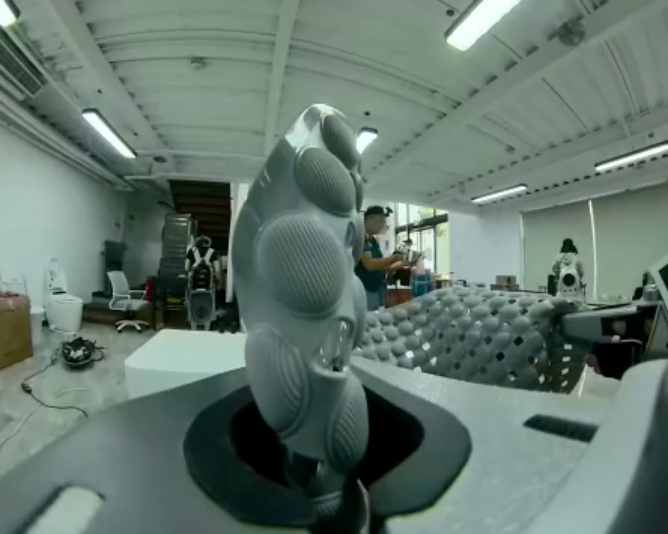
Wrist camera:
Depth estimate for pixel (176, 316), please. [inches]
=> It's about 136.2in away.
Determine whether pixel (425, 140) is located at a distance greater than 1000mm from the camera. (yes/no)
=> yes
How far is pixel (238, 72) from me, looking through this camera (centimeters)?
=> I'd say 158.9cm.
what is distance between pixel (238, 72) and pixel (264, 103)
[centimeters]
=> Approximately 49.6cm.
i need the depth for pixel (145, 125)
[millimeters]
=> 2059mm or so.
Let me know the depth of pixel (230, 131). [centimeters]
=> Roughly 257.0cm.
